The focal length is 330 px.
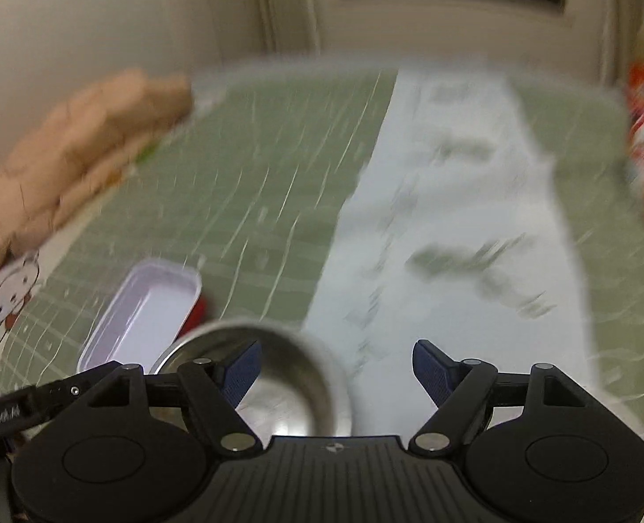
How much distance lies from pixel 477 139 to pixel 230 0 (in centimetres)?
184.4

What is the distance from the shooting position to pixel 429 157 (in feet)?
1.653

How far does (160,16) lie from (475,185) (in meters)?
1.577

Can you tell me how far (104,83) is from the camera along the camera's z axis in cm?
72.5

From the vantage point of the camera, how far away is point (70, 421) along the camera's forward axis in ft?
0.163

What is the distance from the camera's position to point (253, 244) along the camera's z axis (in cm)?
41.1

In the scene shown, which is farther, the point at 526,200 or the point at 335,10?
the point at 335,10

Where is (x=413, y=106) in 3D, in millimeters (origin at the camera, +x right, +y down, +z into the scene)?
(201, -348, 663)

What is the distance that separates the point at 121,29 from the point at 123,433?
1564 millimetres

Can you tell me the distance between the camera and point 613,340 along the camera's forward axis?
0.778 feet

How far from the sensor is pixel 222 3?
55.64 inches

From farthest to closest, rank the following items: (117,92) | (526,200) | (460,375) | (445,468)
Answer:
(117,92)
(526,200)
(460,375)
(445,468)

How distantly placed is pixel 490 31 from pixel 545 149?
1542 millimetres

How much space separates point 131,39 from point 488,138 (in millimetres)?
1423

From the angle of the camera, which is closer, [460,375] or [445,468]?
[445,468]

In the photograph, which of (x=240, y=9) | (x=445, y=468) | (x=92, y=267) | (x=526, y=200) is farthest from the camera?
(x=240, y=9)

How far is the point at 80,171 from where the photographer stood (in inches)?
23.67

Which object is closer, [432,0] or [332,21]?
[432,0]

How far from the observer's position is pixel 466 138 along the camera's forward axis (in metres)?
0.537

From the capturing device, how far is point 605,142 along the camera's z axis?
0.494m

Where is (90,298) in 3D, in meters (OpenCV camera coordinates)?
(-0.341, 0.052, 0.398)

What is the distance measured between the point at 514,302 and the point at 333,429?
22.3cm

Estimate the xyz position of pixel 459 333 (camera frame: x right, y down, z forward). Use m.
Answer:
(0.129, 0.068, 0.289)
